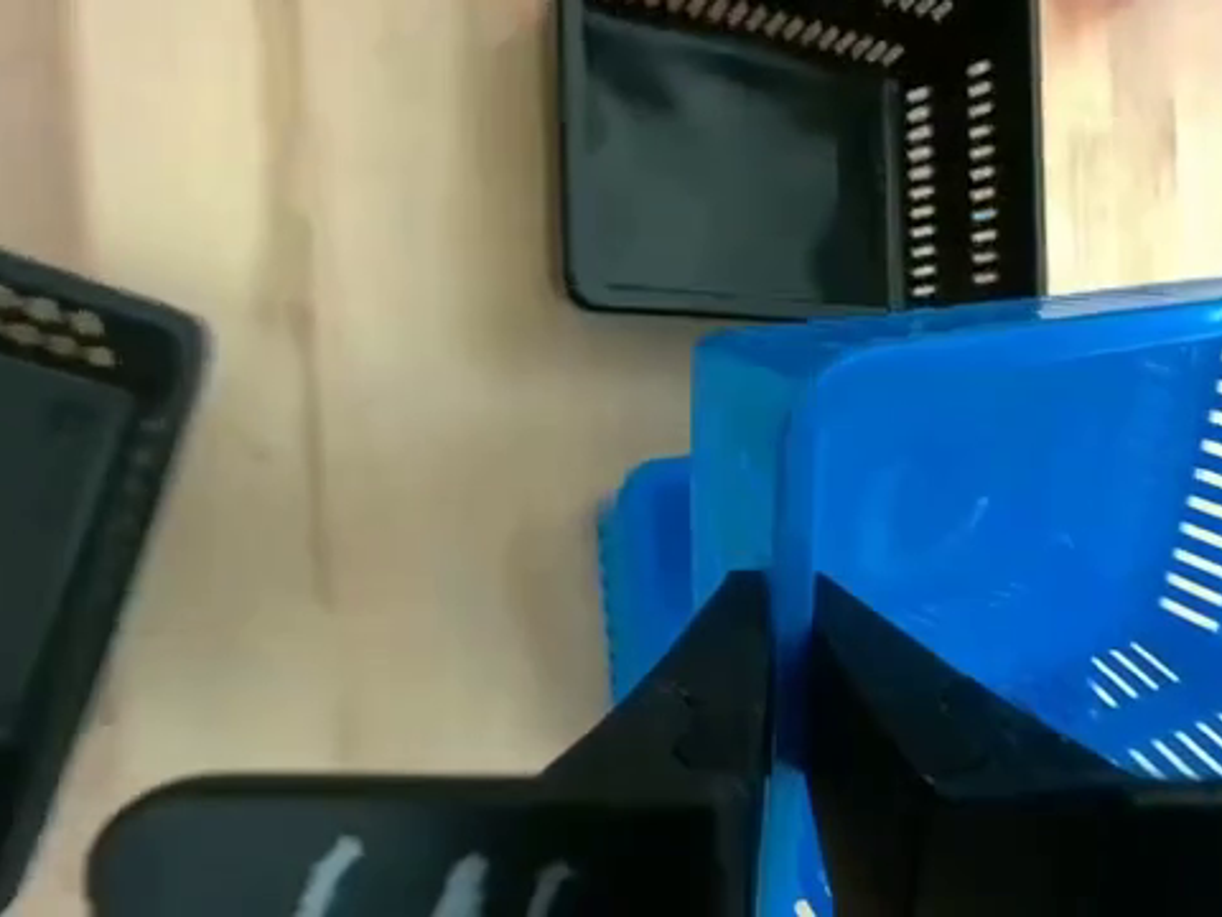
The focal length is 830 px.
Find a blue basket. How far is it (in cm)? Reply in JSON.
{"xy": [1151, 500], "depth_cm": 18.7}
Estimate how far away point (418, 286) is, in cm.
22.3
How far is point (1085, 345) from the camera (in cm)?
9.6
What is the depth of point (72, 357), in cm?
17.7
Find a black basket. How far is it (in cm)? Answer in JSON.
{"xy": [36, 368], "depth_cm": 18.3}
